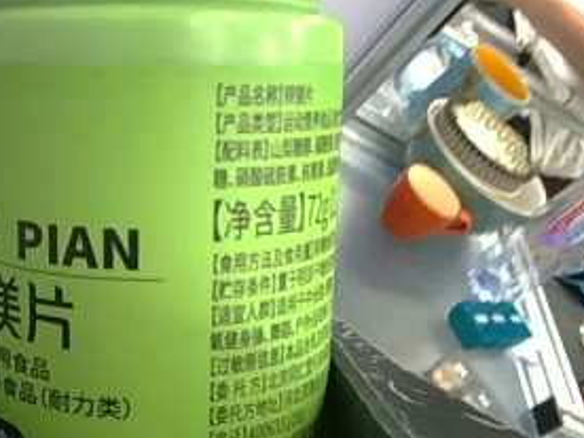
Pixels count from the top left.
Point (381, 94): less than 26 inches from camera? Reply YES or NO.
NO
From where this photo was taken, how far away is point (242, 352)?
95 millimetres
